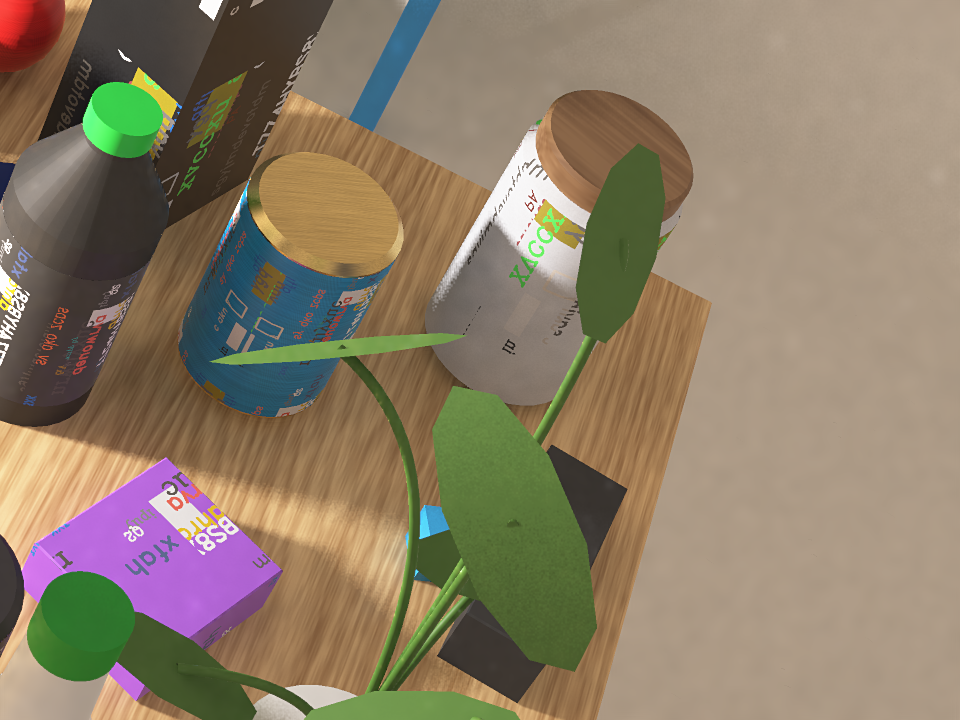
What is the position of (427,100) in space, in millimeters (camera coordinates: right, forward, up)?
(-55, 2668, 272)

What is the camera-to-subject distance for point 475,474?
2.388 ft

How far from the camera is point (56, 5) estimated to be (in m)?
1.24

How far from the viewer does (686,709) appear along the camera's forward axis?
7.445 feet

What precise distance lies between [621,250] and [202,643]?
34.9 cm

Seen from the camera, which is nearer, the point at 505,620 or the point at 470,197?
the point at 505,620

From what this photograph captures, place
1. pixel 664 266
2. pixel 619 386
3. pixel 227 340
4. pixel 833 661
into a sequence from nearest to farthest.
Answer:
pixel 227 340
pixel 619 386
pixel 833 661
pixel 664 266

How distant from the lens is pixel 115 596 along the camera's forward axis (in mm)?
797

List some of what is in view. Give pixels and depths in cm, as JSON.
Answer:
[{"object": "box", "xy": [161, 558], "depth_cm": 107.2}, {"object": "jar", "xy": [542, 245], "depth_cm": 117.5}]

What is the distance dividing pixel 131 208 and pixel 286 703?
0.703 ft

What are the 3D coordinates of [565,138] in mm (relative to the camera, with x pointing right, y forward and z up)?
(39, 1163, 101)

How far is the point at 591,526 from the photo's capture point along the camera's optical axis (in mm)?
1174

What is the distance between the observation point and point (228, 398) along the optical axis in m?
1.17

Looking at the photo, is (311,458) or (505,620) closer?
(505,620)

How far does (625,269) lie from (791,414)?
179.2 centimetres

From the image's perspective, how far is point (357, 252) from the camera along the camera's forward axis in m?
1.12

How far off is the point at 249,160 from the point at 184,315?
0.11 metres

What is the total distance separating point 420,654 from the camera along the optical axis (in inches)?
37.07
